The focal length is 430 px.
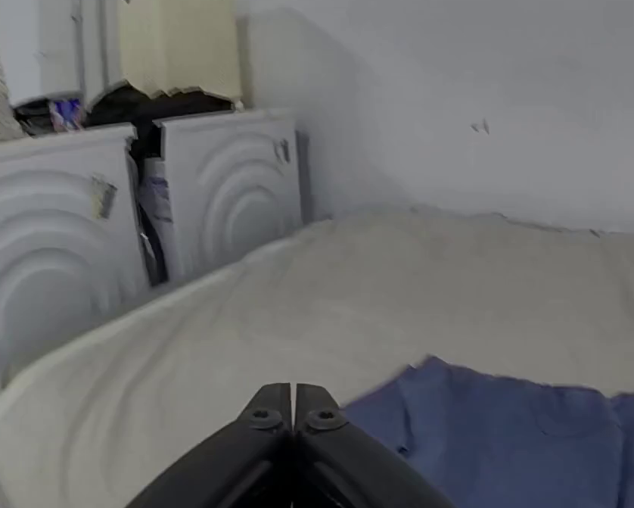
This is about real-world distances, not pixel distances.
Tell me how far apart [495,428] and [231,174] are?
959mm

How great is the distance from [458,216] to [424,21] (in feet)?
2.003

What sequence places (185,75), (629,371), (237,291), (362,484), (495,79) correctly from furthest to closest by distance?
(185,75)
(495,79)
(237,291)
(629,371)
(362,484)

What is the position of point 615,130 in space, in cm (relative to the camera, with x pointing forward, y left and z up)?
(96.9, -82.5, 30.9)

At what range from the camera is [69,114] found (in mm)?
910

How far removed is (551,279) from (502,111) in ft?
2.039

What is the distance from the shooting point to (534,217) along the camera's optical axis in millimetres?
1178

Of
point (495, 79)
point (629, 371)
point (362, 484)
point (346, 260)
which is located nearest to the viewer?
point (362, 484)

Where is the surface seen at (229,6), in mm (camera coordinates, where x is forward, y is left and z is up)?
(1354, 313, 885)

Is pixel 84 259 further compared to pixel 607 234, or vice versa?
pixel 607 234

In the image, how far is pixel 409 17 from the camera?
1192 mm

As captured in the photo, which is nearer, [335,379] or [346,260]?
[335,379]

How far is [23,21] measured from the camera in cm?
137.5

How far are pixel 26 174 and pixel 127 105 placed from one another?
46.8 cm

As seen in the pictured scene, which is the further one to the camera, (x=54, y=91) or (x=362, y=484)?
(x=54, y=91)

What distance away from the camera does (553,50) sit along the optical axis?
99.4 centimetres

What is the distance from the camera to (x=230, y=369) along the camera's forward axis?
566 millimetres

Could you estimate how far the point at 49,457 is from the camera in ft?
1.356

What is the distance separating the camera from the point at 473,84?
1157mm

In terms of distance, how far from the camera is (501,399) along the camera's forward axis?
0.434 metres

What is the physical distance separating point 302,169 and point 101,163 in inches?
34.95

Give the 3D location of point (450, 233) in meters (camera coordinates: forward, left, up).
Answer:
(1.044, -0.333, 0.046)

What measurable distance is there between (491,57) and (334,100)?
1.849 feet
